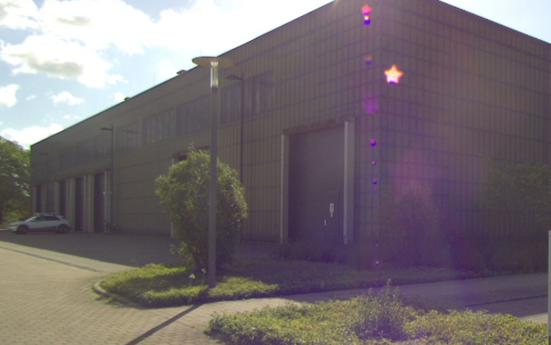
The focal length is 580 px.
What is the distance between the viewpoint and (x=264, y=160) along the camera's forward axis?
1151 inches

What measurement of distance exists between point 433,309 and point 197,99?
30157 millimetres

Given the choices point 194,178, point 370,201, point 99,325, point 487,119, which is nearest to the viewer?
point 99,325

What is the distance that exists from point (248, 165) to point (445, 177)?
11.0m

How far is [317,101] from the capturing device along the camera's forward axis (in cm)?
2559

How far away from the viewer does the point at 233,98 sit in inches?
1275

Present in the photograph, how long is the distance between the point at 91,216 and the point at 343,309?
4956 centimetres

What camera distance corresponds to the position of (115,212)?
161 ft

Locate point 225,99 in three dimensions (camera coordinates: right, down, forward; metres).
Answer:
(-2.60, -3.82, 33.09)

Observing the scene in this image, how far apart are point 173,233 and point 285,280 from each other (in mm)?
3723

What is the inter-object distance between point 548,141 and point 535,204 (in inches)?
447

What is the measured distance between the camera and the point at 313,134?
1035 inches

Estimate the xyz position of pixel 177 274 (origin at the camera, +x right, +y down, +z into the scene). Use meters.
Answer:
(-2.12, 2.18, 13.13)

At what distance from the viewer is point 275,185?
28.3 meters

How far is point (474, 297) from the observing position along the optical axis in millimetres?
9938

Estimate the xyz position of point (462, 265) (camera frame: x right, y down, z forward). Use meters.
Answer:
(4.85, 2.31, 14.36)

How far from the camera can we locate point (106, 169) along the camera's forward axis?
50.5 metres

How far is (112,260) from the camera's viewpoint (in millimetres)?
19246

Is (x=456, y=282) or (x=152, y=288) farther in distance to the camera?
(x=456, y=282)

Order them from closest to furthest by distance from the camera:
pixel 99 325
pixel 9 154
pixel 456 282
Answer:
pixel 99 325
pixel 456 282
pixel 9 154

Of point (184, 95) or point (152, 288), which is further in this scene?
point (184, 95)

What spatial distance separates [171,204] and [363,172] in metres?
10.5

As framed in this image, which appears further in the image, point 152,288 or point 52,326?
point 152,288
